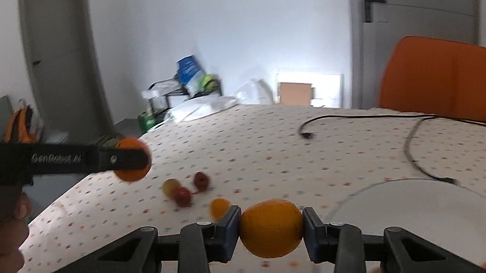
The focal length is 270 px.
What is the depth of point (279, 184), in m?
0.339
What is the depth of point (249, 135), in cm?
48.3
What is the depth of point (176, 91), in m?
1.983
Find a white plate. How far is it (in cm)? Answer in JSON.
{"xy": [453, 217], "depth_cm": 22.1}
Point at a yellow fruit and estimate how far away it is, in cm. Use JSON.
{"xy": [270, 230], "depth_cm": 11.2}
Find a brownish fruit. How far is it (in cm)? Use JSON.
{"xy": [201, 180], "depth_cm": 33.5}
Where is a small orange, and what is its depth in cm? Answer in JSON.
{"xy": [217, 206], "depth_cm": 28.3}
